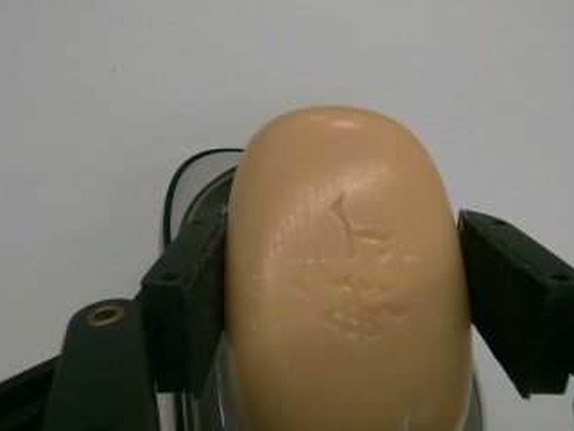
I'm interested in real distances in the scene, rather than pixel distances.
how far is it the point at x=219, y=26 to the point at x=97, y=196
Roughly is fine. About 141 millimeters
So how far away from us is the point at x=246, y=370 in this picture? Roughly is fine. About 74 millimeters
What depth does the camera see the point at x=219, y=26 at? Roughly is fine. About 257 millimeters
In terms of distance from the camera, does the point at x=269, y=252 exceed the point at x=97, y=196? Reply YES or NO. NO
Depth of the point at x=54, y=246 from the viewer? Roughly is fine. About 177 millimeters
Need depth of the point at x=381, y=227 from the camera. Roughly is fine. About 79 millimeters
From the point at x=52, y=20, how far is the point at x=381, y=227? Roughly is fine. About 270 millimeters
